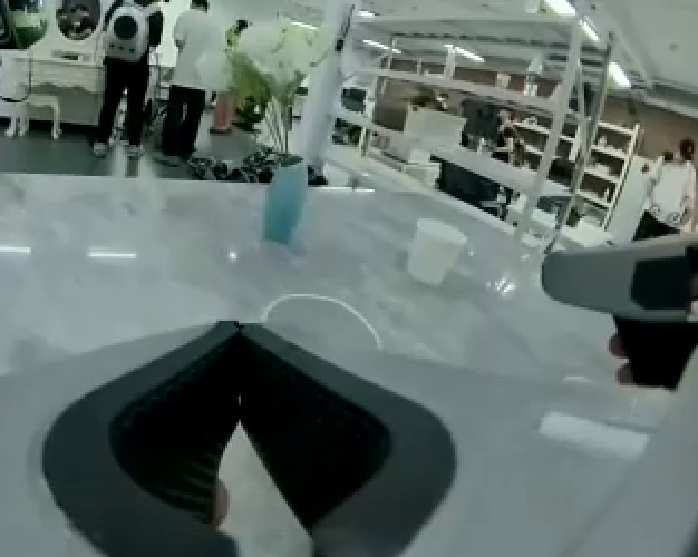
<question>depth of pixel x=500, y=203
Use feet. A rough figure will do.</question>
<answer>9 feet.</answer>
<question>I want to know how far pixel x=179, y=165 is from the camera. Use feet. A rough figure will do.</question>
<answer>8 feet.</answer>
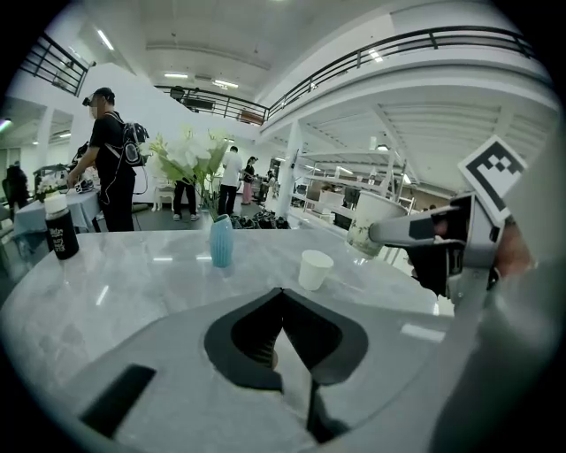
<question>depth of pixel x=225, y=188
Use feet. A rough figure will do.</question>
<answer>8 feet.</answer>
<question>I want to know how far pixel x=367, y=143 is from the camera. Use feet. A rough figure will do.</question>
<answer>10 feet.</answer>
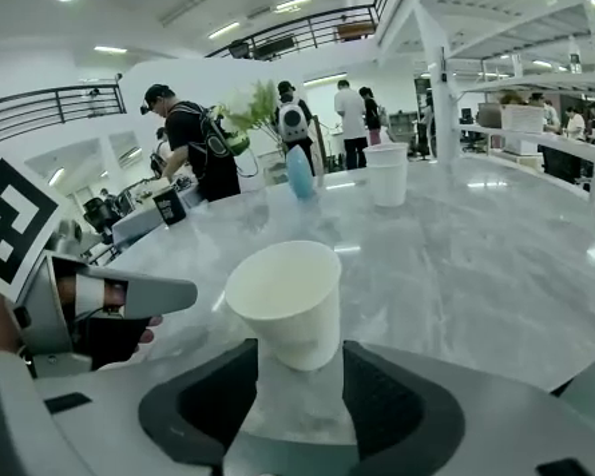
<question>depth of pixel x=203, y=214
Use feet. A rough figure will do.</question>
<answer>2 feet.</answer>
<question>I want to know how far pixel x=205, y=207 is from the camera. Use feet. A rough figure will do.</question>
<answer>2 feet.</answer>
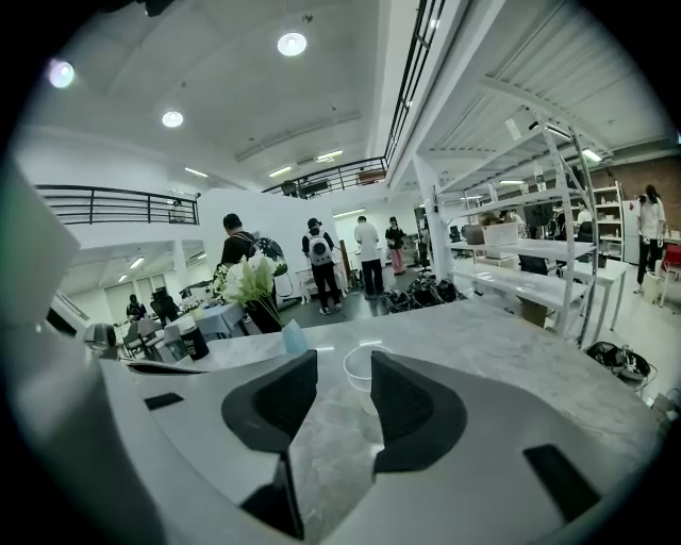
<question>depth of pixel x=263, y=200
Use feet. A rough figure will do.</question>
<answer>11 feet.</answer>
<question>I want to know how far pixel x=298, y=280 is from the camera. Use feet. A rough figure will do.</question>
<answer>11 feet.</answer>
